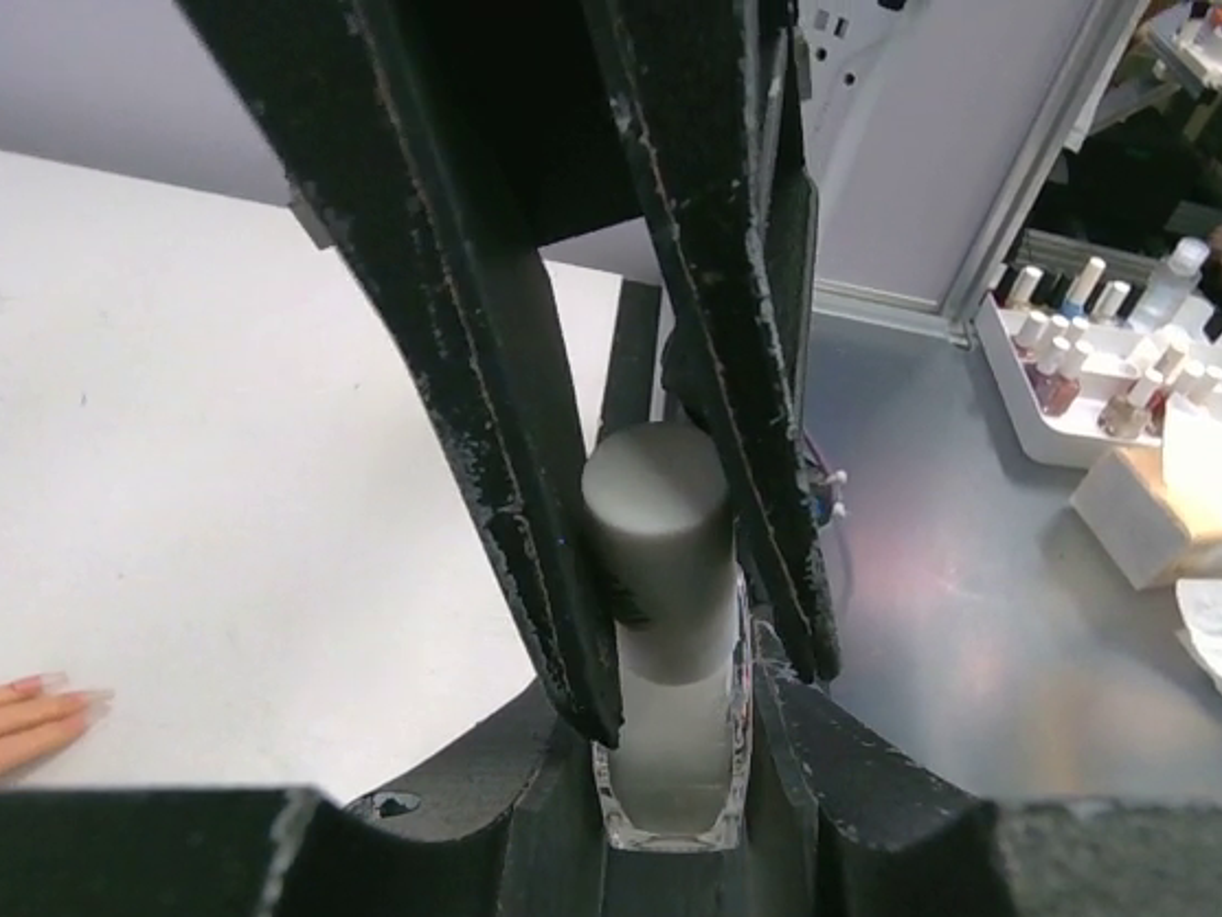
Q1. Distance of the white cylindrical cap near (652, 481) from the lens? [m]
A1. 0.091 m

Q2. Looking at the picture, what's the actual width of the white cylindrical cap near (652, 481)? [m]
A2. 0.014 m

